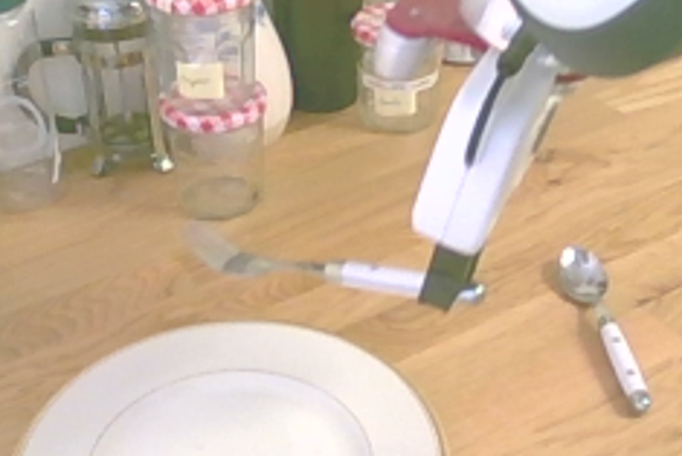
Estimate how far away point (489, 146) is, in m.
0.482
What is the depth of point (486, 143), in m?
0.482
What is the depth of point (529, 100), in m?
0.499
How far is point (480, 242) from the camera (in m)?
0.503
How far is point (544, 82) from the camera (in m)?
0.515
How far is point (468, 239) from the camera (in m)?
0.502
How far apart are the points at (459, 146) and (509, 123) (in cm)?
2.3
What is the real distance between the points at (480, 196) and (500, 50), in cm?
7.1
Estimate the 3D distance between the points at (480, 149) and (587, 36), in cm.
11.2
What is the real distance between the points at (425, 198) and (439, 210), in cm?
0.8
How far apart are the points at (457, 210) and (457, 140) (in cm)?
3.1
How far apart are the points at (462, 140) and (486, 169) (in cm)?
1.6
